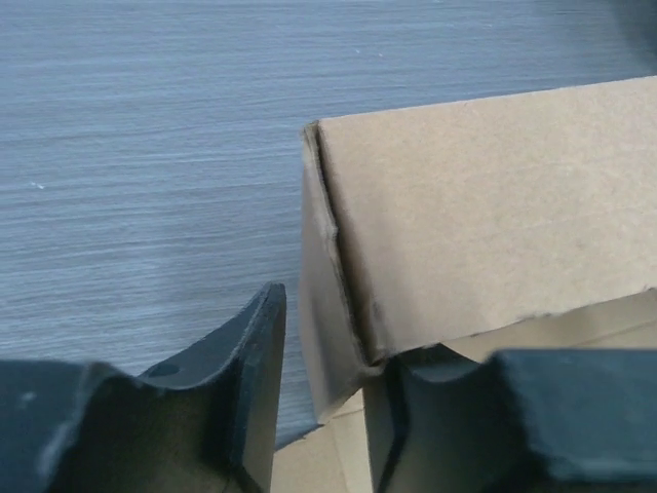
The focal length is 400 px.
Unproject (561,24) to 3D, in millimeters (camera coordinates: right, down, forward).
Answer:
(233, -225, 400)

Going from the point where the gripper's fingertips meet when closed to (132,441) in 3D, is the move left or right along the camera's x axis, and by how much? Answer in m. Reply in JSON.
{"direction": "left", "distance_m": 0.017}

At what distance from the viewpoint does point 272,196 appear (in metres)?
0.29

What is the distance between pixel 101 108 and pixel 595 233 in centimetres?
33.3

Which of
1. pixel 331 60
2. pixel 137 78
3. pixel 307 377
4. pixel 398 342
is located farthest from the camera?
pixel 331 60

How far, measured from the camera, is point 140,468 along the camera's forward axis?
0.04 metres

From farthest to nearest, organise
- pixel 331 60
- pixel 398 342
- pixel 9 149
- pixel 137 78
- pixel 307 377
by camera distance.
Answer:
pixel 331 60 > pixel 137 78 > pixel 9 149 > pixel 307 377 > pixel 398 342

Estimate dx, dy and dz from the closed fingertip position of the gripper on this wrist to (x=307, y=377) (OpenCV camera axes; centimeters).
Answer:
(-1.0, 6.0, 9.4)

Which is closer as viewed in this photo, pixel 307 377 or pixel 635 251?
pixel 635 251

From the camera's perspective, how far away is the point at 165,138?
300 mm

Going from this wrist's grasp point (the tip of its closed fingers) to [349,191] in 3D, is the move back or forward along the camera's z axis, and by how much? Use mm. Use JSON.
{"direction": "back", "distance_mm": 59}

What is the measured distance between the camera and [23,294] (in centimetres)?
24.6

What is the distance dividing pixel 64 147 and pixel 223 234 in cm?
13.6

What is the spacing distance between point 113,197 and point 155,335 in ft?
0.34

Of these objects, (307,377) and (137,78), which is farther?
(137,78)

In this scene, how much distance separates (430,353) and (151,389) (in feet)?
0.19

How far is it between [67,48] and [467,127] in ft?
1.18

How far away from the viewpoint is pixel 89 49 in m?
0.33

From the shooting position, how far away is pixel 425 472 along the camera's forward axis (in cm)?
6.5

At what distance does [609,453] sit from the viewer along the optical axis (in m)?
0.03

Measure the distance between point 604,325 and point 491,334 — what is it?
8.5cm

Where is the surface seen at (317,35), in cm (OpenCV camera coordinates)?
(-1.0, -19.0, 35.8)

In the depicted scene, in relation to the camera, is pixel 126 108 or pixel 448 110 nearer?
pixel 448 110

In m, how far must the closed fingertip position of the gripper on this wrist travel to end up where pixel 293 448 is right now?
0.12

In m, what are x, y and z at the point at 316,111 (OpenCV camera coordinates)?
(-0.010, -0.110, 0.324)

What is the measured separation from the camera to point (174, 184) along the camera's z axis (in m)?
0.29

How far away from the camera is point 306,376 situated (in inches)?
9.64
